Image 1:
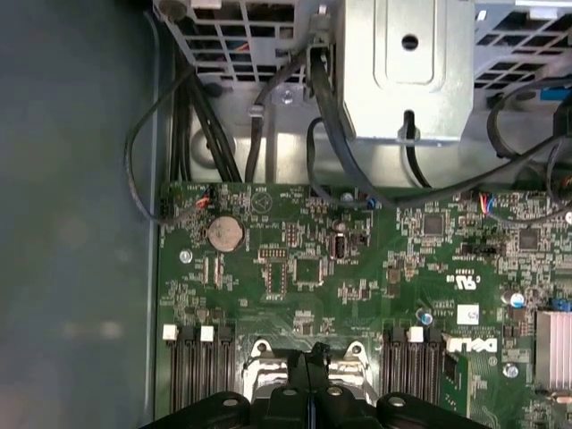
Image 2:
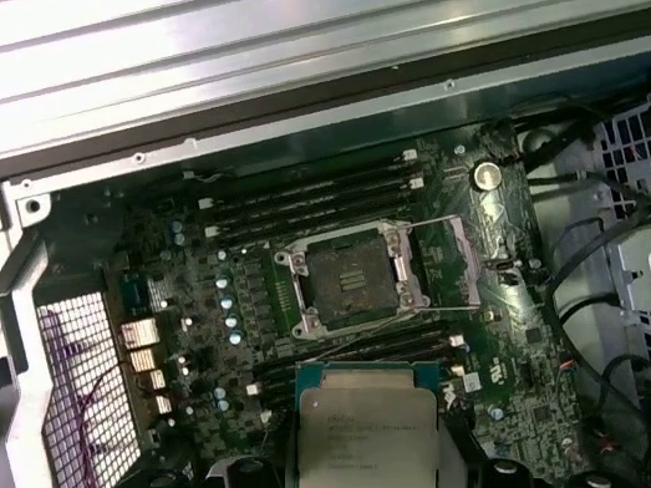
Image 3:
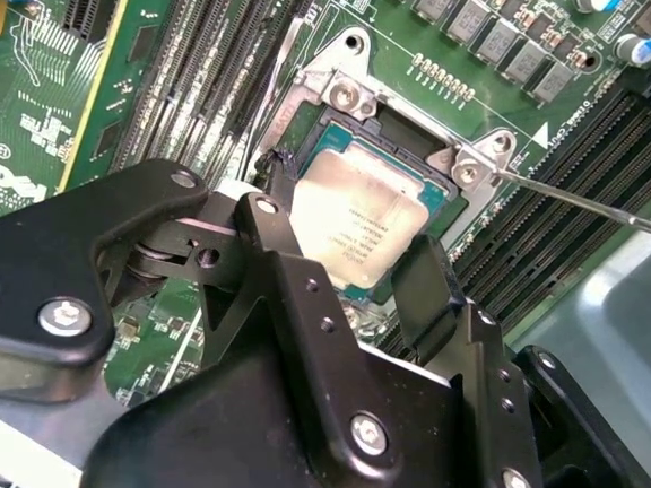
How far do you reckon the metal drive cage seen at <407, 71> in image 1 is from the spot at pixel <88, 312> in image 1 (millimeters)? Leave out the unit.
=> 155
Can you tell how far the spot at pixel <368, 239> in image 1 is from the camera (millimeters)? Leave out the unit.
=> 210
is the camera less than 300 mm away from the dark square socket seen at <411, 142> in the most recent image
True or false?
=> True.
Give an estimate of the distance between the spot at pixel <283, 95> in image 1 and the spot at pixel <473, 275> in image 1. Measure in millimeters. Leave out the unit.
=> 160
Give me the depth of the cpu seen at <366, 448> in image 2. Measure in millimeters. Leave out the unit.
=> 152
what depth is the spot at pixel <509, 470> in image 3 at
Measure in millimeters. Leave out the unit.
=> 70
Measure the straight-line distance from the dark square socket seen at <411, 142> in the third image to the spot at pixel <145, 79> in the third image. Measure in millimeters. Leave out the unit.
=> 83
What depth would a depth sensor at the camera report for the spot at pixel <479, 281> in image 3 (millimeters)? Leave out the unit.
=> 168
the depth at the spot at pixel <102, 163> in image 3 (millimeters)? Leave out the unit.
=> 136
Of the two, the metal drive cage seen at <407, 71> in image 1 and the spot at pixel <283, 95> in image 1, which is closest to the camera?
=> metal drive cage seen at <407, 71> in image 1
